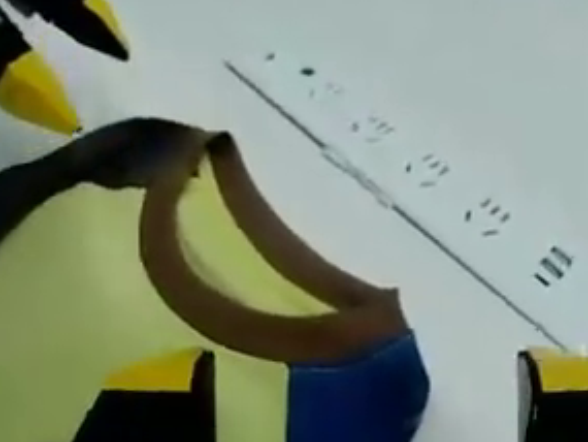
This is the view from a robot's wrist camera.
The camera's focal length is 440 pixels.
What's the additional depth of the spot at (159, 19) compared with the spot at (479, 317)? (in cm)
19.5 cm
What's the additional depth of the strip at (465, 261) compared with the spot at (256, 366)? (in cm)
3.0 cm
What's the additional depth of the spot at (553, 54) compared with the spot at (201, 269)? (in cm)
12.6 cm
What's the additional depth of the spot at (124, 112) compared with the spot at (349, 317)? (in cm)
10.3 cm
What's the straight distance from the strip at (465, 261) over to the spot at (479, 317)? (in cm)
2.9 cm
